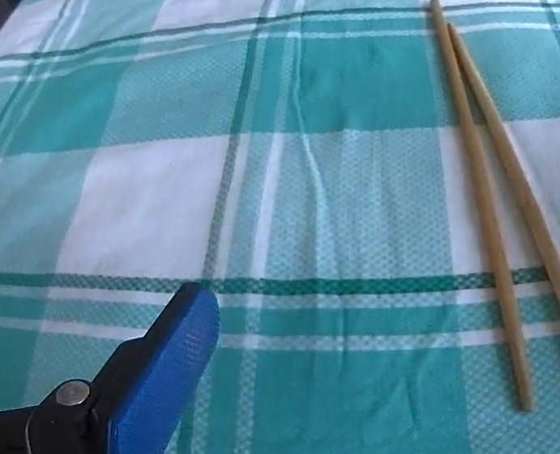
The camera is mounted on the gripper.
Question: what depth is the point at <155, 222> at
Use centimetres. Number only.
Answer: 22.5

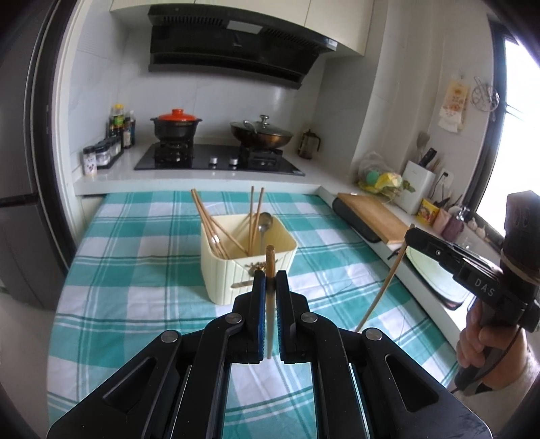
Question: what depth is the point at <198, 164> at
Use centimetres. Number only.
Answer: 81.2

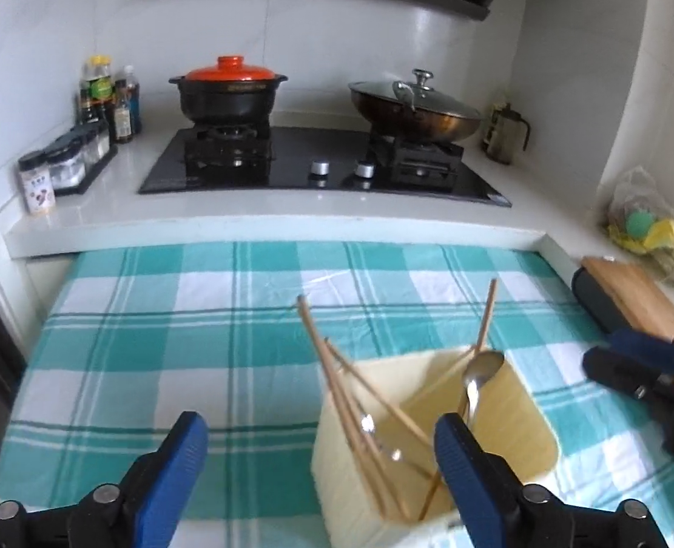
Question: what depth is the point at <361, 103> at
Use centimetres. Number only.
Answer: 77.4

